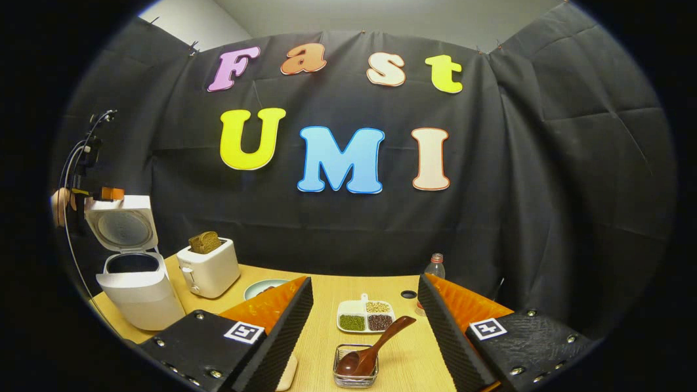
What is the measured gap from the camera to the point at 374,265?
858 millimetres

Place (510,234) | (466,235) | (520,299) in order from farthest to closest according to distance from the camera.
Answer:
1. (466,235)
2. (510,234)
3. (520,299)

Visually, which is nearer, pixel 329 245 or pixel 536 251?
pixel 536 251

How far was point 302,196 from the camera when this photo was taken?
2.808 feet

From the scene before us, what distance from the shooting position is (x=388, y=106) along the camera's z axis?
2.752 ft

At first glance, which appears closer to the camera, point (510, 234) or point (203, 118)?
point (510, 234)

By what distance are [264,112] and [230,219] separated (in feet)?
1.88

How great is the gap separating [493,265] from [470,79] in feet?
3.47

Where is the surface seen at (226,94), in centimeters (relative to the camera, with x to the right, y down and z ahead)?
(-63.5, -57.5, 81.4)

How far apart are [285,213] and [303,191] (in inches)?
5.32

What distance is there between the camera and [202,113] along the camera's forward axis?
806mm

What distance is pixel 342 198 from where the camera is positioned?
0.85 m

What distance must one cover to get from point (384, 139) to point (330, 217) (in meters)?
0.43

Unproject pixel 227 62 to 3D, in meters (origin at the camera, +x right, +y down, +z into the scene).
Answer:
(-0.707, -0.833, 0.793)

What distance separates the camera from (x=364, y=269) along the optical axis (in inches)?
33.91

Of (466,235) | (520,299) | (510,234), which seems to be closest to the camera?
(520,299)

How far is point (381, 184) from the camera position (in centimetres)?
84.7

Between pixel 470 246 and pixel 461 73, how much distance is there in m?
1.01

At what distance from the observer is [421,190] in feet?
2.76

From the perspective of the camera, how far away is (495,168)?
75.9cm

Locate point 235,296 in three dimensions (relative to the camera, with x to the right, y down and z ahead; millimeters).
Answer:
(-368, 366, 530)

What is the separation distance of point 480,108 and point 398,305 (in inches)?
41.36
